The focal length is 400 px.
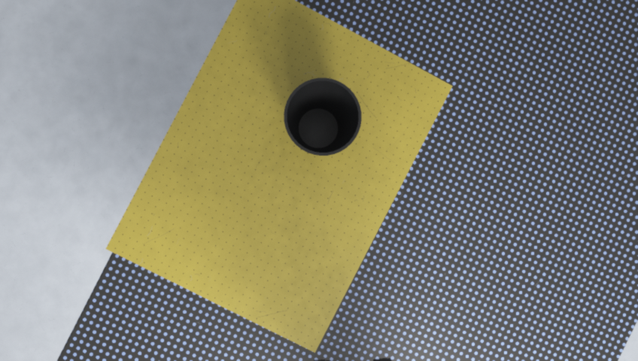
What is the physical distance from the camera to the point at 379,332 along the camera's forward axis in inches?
20.03

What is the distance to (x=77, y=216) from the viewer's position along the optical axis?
4.592 feet

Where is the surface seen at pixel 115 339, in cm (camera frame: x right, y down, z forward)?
(-25.0, 19.6, 49.2)

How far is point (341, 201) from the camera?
505 millimetres

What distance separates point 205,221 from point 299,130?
162 millimetres

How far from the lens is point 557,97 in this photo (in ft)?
1.699

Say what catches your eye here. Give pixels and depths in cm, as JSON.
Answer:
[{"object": "cup", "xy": [322, 116], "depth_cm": 49.8}]

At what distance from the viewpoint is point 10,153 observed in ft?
4.549

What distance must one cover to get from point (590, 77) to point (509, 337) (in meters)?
0.353

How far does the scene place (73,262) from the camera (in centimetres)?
140.0

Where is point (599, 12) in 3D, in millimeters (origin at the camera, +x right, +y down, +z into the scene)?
(364, -218, 520)

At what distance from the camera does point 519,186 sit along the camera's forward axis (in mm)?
516

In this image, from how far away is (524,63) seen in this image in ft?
1.690

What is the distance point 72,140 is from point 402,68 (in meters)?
1.312

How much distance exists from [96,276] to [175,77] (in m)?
0.753
